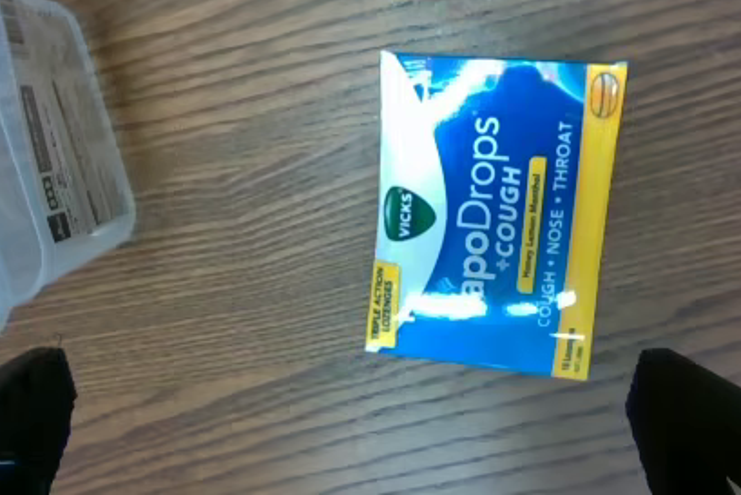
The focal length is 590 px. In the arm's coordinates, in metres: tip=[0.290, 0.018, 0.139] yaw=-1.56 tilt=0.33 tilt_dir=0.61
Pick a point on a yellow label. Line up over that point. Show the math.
Yellow label: at (386, 271)
Spot straight below the gripper: (408, 215)
Gap right in the picture ≈ -0.008 m
Gap up in the picture ≈ -0.021 m
Picture right, in the arm's axes = (cos(yaw), sin(yaw)) = (cos(-1.56), sin(-1.56)) = (0.011, -1.000)
Picture up, in the arm's axes = (-sin(yaw), cos(yaw)) = (1.000, 0.011)
Move = gap right × picture right + gap up × picture up = -0.008 × (0.011, -1.000) + (-0.021) × (1.000, 0.011) = (-0.021, 0.008) m
Goal = tip + move = (0.290, 0.018) + (-0.021, 0.008) = (0.269, 0.026) m
Distance to move = √((-0.021)² + 0.008²) = 0.022 m
Already lined up (within 0.02 m)? 0.022 ≥ 0.02, so no
